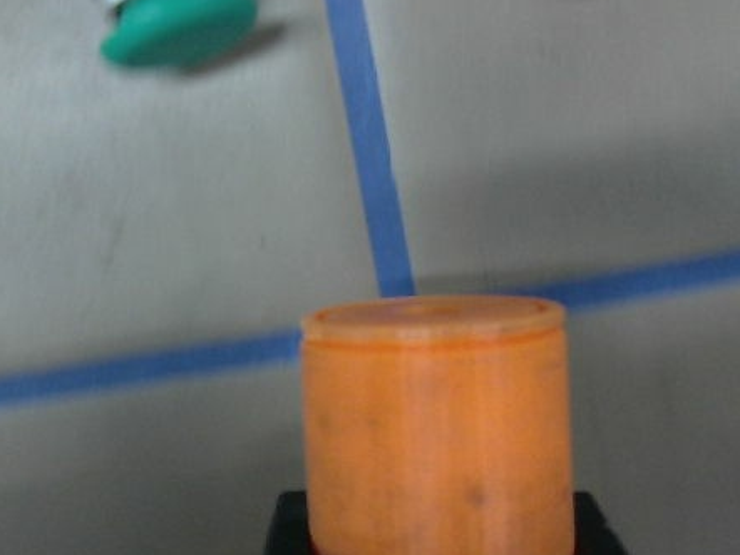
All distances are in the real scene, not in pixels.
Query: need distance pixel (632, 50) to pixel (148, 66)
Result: about 5.0 in
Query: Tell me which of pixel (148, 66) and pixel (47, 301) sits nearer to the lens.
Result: pixel (148, 66)
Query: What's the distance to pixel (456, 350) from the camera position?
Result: about 4.6 in
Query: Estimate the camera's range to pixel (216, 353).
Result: about 8.9 in
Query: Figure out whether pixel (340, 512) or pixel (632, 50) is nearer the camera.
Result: pixel (340, 512)
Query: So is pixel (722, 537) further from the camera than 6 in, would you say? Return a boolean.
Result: true
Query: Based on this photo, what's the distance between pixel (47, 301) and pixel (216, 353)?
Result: about 2.0 in
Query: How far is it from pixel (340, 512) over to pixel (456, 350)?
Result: about 1.3 in
